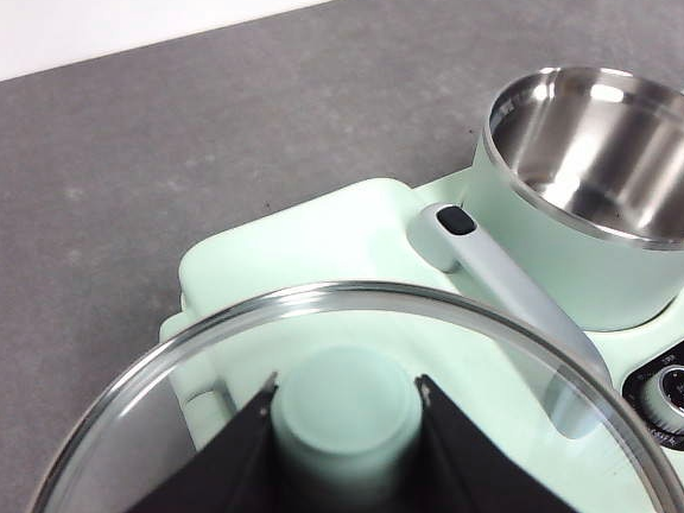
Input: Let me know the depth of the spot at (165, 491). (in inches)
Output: 3.1 in
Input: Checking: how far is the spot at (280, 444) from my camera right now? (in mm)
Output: 100 mm
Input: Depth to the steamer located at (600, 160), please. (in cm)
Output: 40.0 cm
